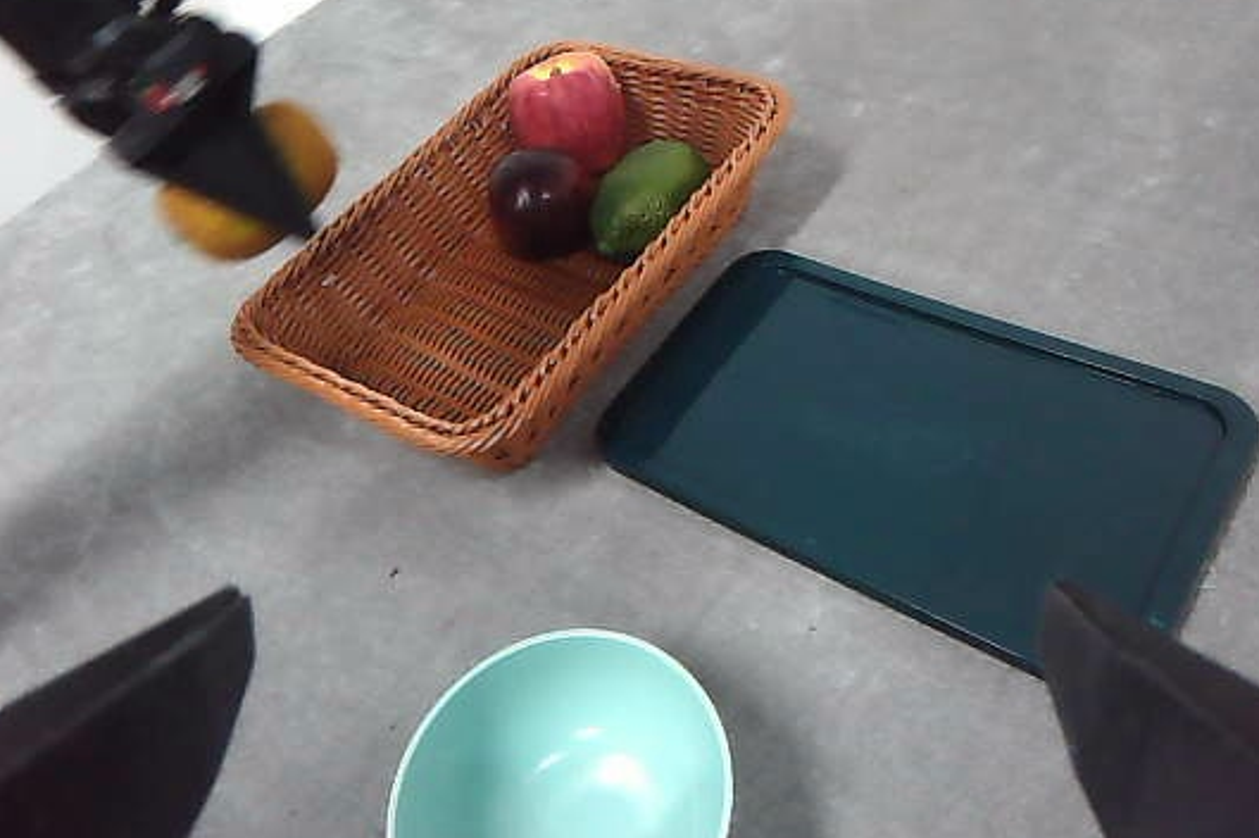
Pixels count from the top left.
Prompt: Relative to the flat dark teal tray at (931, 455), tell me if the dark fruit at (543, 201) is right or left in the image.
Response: Left.

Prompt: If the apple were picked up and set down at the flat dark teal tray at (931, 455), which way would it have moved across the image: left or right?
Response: Right.

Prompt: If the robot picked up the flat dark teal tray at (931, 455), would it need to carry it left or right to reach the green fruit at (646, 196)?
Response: Left.

